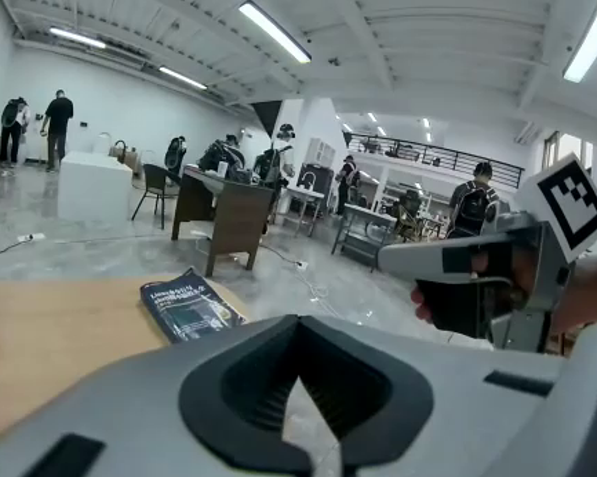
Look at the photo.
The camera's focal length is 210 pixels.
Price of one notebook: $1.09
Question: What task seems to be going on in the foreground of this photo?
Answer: Someone appears to be using hand-held grippers at a table with a book-like item in a plastic cover or packet on it.

Question: Estimate how far from the lens the surface at (370, 283) is. Tell me briefly.
Answer: 2.38 m, roughly.

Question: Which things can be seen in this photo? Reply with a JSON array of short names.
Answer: ["gripper", "book or packet", "wooden table", "desk", "chair", "white box-shaped stand", "people", "ceiling lights", "railing", "power strip", "black and white square marker"]

Question: Report the depth value at the book near (186, 303). Tell me briefly.
Answer: 0.49 m.

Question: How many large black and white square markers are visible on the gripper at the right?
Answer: There is one black and white square marker.

Question: Straight-line distance, the book near (186, 303) to the surface at (370, 283)? Tell me briefly.
Answer: The distance is about 2.22 m.

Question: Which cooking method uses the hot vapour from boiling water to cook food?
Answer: Steaming

Question: depth of the surface at (159, 211)
Tell me briefly.
Answer: That's 2.57 m.

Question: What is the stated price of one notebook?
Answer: The notebook's stated price is $1.09.

